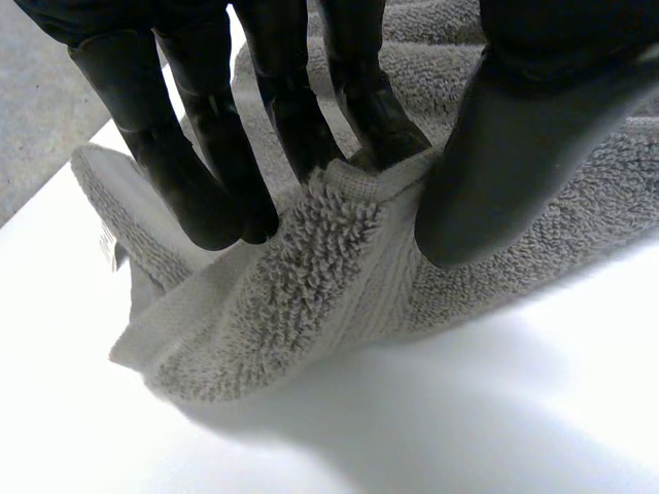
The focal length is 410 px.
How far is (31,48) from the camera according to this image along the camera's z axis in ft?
1.730

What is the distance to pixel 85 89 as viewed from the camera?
0.581 meters

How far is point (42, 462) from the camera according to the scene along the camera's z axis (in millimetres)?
281

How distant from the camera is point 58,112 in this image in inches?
22.15

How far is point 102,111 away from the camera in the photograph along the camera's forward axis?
60.3cm

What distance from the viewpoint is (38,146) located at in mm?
556

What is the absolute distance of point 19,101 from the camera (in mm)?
530

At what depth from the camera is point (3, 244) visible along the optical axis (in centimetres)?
49.6

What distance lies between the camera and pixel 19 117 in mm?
533
